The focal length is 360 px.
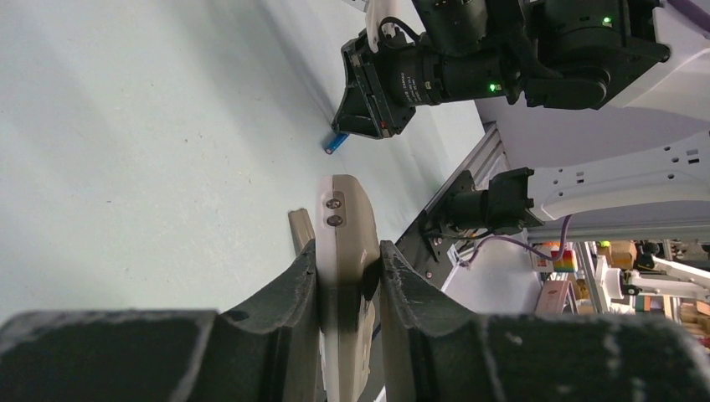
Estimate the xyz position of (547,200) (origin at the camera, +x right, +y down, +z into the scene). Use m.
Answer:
(0.249, -0.001, 0.469)

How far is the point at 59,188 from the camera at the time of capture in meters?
0.24

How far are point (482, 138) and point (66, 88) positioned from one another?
693mm

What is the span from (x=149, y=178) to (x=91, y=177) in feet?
0.12

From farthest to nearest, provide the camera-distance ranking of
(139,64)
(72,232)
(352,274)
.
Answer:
(139,64) → (72,232) → (352,274)

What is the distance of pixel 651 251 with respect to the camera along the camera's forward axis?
3.812 feet

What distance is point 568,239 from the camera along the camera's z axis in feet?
2.59

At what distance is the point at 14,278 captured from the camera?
220 millimetres

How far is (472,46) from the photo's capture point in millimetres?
265

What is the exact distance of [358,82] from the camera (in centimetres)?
34.5

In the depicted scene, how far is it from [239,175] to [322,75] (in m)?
0.17

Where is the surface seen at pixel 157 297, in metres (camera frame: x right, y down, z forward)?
(-0.155, 0.074, 0.277)

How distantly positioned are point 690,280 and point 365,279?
1498 millimetres

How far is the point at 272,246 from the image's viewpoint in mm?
357

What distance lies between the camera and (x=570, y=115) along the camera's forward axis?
0.72 m

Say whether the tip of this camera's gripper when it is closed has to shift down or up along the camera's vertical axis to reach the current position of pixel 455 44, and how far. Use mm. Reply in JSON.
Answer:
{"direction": "up", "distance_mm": 135}

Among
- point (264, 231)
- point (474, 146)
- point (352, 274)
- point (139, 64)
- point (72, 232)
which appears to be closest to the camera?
point (352, 274)

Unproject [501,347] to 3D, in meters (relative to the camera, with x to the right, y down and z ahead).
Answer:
(0.014, 0.014, 0.034)

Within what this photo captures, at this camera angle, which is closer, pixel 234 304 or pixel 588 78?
pixel 588 78

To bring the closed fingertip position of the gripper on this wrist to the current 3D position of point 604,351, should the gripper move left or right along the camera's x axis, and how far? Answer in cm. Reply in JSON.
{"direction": "right", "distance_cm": 2.3}

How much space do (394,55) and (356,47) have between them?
0.04 meters

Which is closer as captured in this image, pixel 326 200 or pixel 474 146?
pixel 326 200

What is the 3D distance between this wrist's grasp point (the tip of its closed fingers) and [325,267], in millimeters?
38

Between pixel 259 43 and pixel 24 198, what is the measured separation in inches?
9.59

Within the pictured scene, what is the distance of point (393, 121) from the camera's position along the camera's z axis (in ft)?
1.16

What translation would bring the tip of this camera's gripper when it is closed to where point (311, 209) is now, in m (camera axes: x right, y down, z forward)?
(-0.049, -0.010, 0.252)
